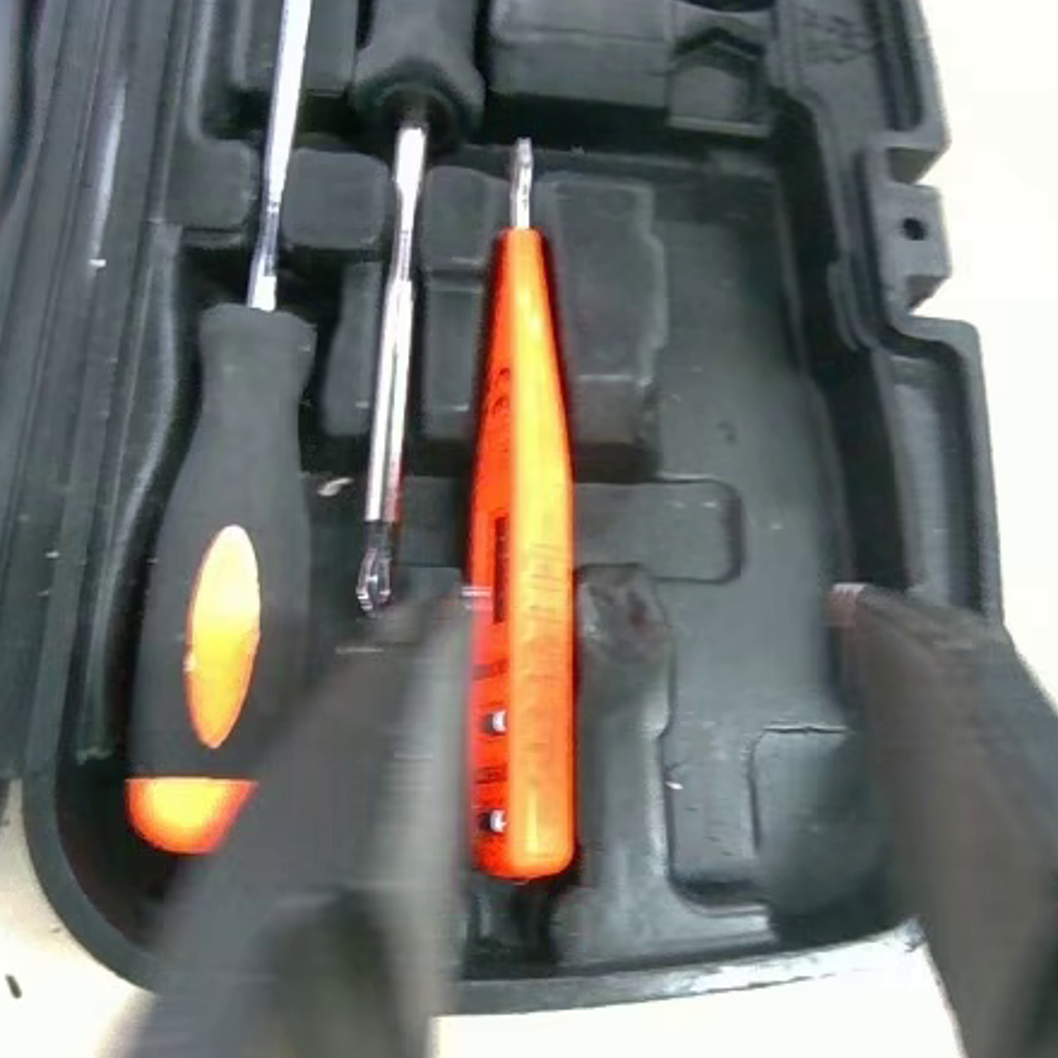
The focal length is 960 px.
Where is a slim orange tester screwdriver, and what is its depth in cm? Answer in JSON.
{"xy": [522, 542], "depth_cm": 14.8}
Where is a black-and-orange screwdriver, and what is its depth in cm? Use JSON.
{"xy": [212, 640], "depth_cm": 13.5}
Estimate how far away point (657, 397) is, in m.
0.164
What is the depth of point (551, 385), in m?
0.159
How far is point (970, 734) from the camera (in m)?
0.090
